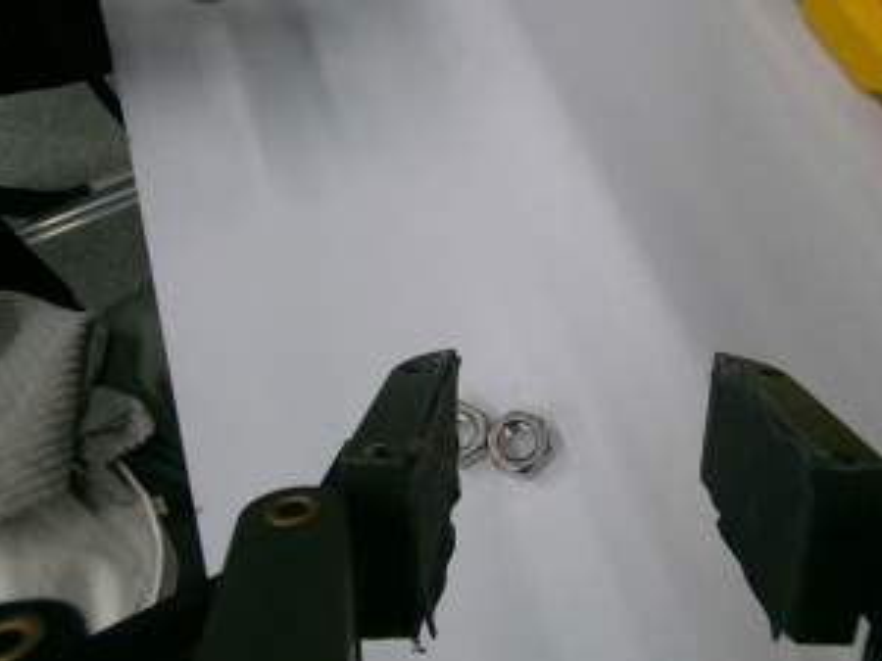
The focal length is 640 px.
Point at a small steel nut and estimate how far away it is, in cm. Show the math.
Pixel: (521, 462)
Edges: (489, 445), (551, 445)
Span in pixels = 551 - 489 = 62 px
Actual span ≈ 2.3 cm
Distance = focal length * actual span / span in pixels = 640 * 2.3 / 62 = 23.7 cm
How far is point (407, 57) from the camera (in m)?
0.323
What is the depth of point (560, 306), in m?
0.254
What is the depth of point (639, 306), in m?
0.249
